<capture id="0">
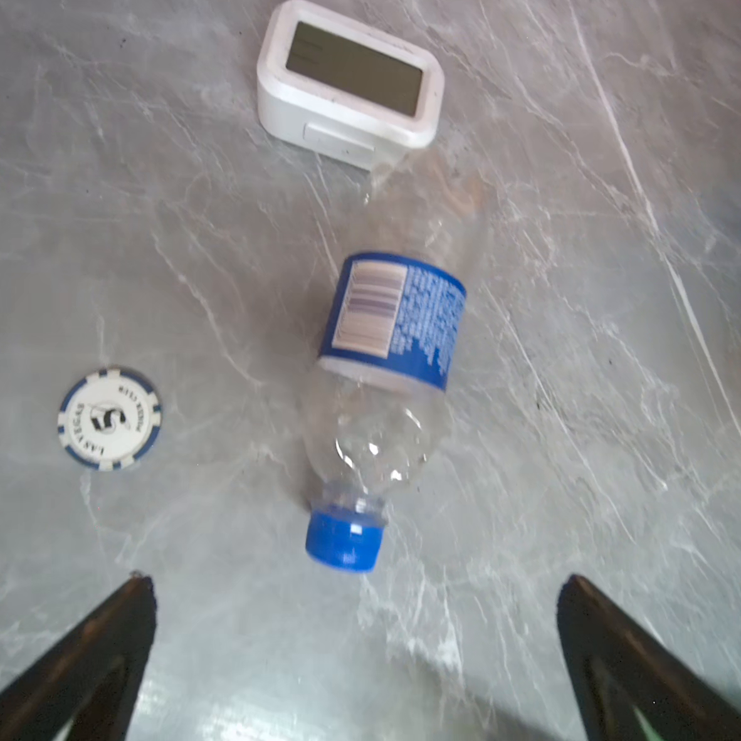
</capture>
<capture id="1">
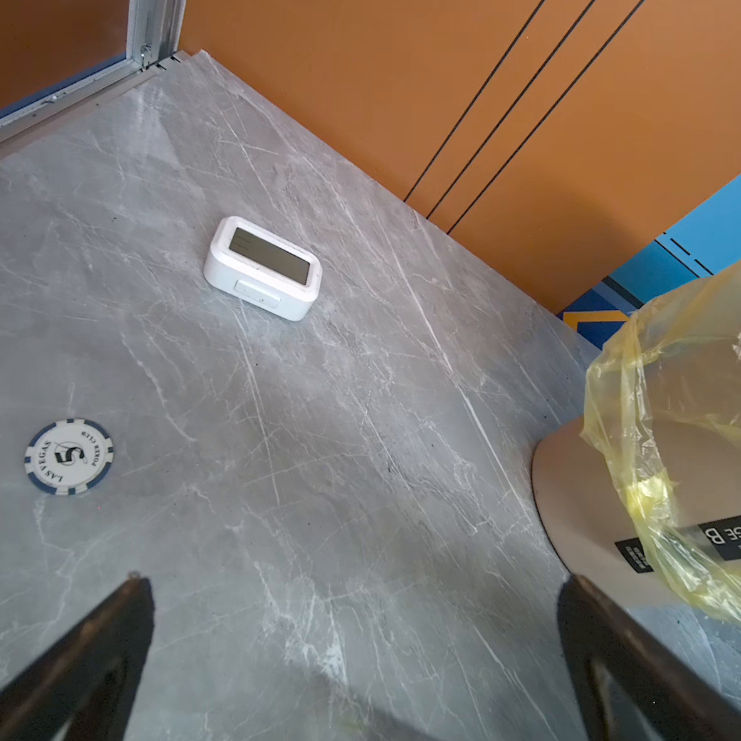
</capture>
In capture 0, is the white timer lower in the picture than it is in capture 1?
no
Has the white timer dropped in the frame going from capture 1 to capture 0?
no
